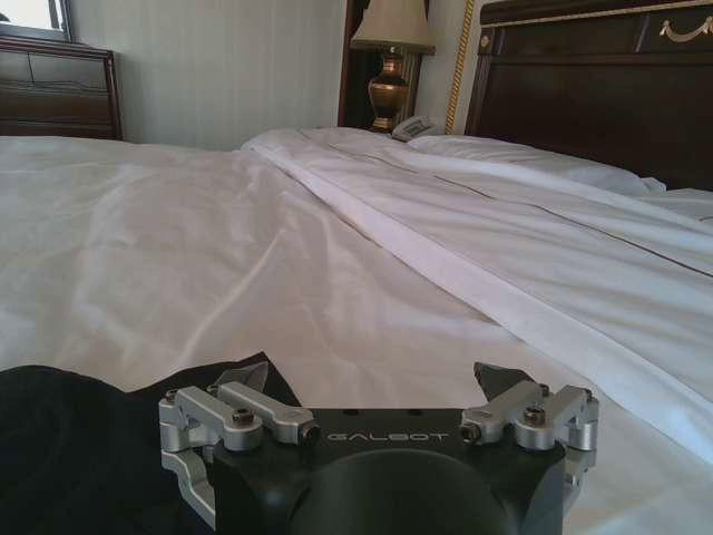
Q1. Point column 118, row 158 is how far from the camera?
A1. 1.040 metres

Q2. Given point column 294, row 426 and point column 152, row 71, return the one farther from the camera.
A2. point column 152, row 71

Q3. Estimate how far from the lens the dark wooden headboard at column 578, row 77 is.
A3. 1.415 metres

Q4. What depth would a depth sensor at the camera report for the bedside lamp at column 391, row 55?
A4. 2.131 metres

